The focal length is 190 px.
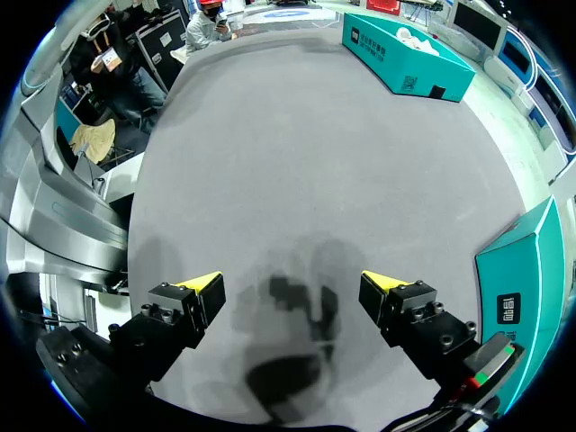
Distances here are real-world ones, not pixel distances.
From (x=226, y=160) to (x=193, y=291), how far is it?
0.885 feet

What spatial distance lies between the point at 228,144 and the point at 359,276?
306 mm

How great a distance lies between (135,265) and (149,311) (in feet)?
0.961

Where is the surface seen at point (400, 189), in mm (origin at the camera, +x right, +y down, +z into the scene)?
(170, -28, 266)

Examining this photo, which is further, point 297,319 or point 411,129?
point 411,129

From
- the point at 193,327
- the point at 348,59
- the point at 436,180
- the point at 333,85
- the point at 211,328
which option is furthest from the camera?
the point at 348,59

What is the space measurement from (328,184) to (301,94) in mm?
232

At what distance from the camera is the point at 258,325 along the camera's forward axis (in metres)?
0.209

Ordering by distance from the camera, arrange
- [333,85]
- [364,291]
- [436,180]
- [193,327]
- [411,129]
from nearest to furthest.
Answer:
[193,327], [364,291], [436,180], [411,129], [333,85]

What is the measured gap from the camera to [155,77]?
1155 mm

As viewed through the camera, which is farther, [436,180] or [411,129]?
[411,129]

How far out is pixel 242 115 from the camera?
0.351 m

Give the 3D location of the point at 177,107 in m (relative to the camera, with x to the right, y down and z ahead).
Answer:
(-0.310, -0.270, 0.398)

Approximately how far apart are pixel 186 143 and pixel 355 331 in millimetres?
440

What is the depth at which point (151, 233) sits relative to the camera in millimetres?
266

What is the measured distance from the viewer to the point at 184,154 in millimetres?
325

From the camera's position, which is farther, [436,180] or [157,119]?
[157,119]

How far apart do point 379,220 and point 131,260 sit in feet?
1.398

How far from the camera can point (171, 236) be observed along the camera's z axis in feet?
0.861

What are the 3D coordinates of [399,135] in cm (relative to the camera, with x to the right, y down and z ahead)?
(20.6, -13.8, 30.8)

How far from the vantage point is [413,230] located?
9.44 inches

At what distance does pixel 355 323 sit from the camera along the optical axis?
201mm

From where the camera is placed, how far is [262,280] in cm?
23.2
